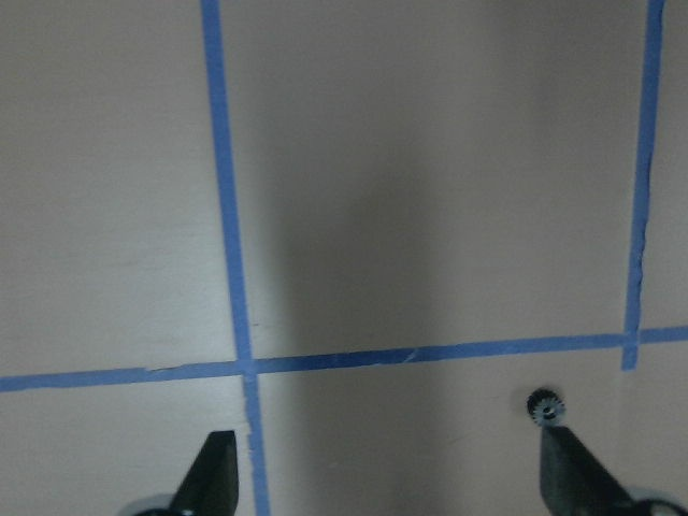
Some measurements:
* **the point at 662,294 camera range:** 0.309 metres
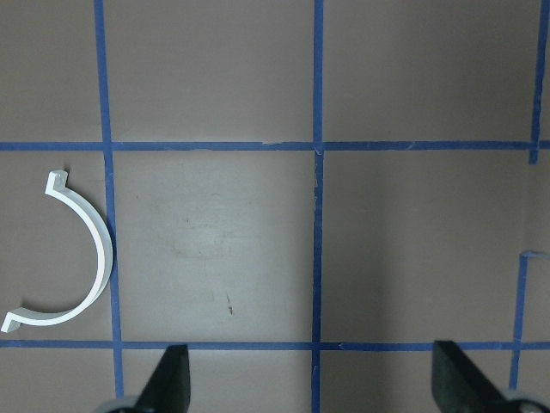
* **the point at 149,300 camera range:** 0.477 metres
